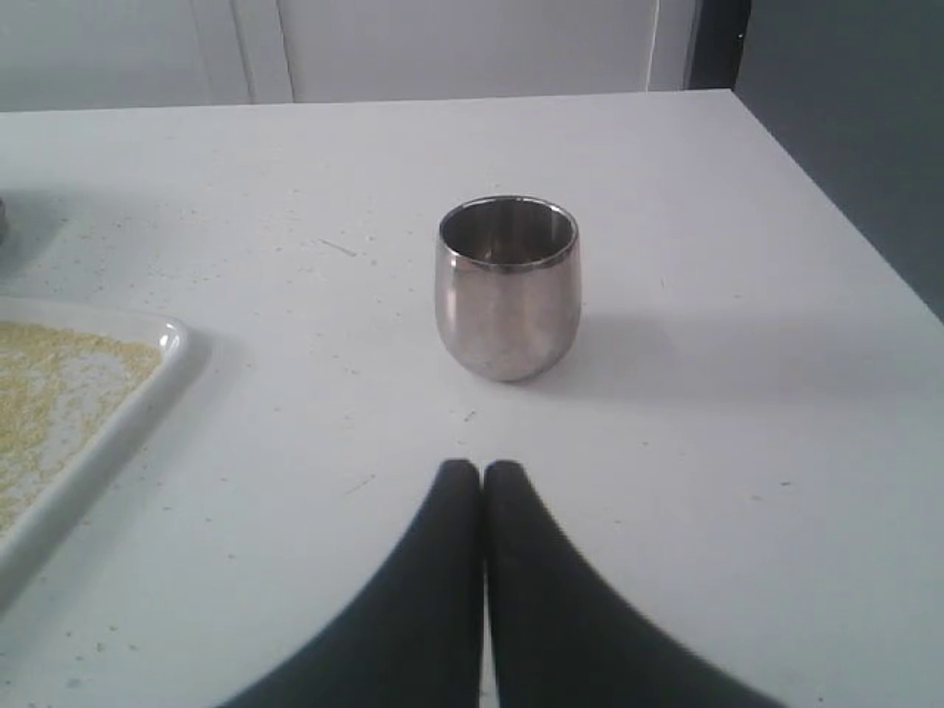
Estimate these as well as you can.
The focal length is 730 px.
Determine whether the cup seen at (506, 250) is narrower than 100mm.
yes

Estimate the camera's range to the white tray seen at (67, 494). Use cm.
~30.7cm

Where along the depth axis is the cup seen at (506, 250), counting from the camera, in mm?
~375mm

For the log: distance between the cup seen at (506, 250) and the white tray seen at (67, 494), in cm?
~22.8cm

